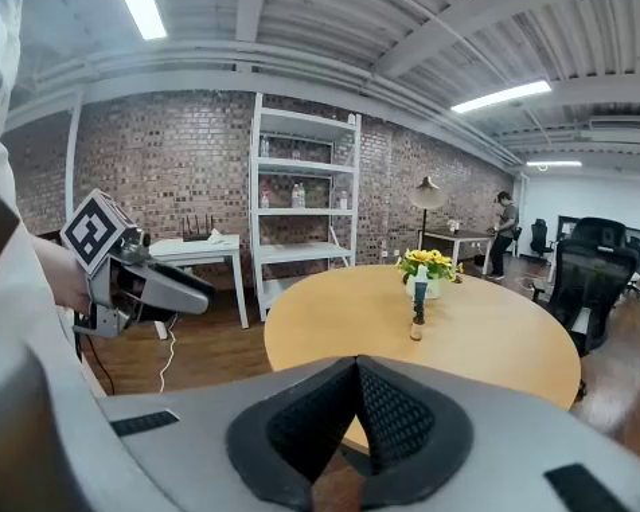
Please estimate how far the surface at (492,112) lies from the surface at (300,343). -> Approx. 14.2 feet.
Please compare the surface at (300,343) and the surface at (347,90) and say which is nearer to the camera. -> The surface at (300,343).
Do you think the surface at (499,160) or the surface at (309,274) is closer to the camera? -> The surface at (309,274).
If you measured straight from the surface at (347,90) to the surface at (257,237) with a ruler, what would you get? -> Approx. 7.4 feet.
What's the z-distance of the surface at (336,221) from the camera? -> Approx. 8.6 feet.
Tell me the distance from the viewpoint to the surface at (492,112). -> Approx. 7.3 feet.
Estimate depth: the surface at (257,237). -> Approx. 5.7 feet.
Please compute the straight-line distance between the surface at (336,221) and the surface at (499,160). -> Approx. 15.1 feet.
